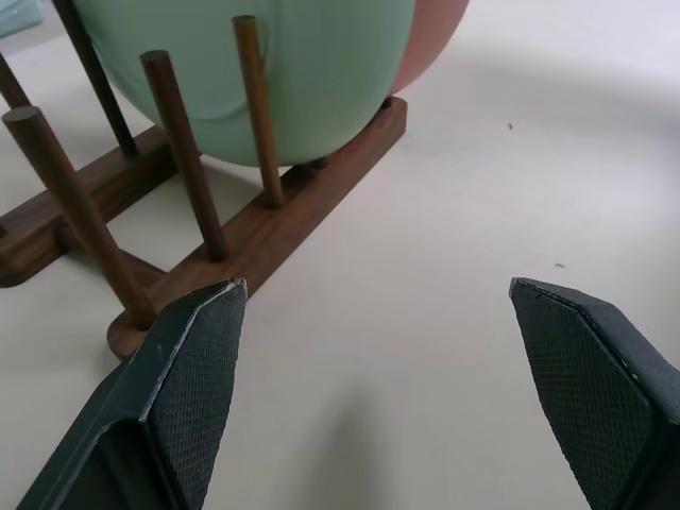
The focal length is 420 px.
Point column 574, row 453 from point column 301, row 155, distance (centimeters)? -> I get 15.0 centimeters.
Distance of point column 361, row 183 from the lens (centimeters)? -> 23.4 centimeters.
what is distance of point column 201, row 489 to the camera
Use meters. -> Roughly 0.071 meters from the viewpoint.
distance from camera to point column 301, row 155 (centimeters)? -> 18.7 centimeters from the camera.
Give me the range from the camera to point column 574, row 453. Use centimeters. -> It's 7.6 centimeters away.
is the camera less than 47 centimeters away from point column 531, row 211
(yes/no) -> Yes.
